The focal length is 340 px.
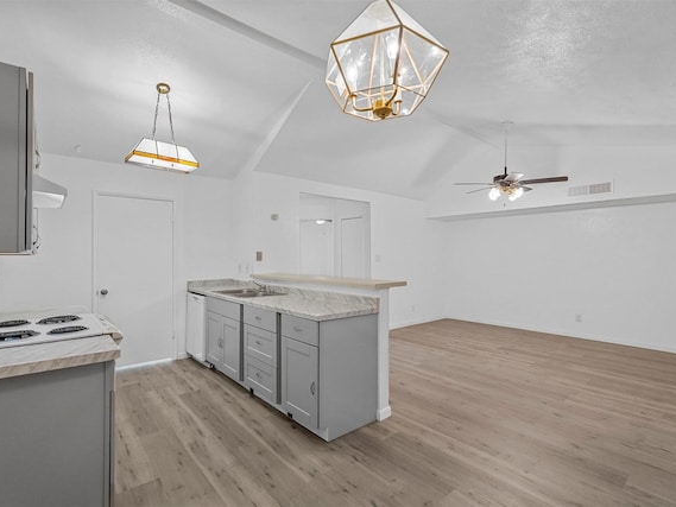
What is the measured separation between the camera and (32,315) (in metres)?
2.46

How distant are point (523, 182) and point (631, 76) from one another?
6.33ft

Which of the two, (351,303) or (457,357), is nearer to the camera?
(351,303)

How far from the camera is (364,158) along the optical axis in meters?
5.02

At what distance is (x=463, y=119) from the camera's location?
4.44 metres

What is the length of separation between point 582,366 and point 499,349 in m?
0.99

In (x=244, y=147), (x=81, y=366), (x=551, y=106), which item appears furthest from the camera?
(x=244, y=147)

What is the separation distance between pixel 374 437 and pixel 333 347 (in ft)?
2.47

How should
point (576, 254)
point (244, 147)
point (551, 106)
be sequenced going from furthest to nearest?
point (576, 254) > point (244, 147) > point (551, 106)

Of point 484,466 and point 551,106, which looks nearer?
point 484,466

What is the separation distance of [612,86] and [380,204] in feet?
12.2

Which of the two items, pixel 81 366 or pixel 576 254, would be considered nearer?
pixel 81 366

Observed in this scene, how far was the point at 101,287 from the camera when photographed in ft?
12.6

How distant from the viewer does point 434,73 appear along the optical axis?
1.37m

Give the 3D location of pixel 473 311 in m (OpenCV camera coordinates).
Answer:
(2.78, 1.20, 7.12)

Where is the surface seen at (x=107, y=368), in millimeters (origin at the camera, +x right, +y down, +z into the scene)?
(-1047, 523, 1518)

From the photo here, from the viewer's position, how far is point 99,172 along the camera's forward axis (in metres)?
3.85

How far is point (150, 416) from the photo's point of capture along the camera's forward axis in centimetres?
286

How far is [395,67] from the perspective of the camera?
4.10 feet

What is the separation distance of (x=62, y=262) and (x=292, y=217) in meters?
2.74

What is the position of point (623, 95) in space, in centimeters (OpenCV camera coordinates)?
(245, -136, 302)

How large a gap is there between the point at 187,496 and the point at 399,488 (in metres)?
1.23

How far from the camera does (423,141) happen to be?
201 inches
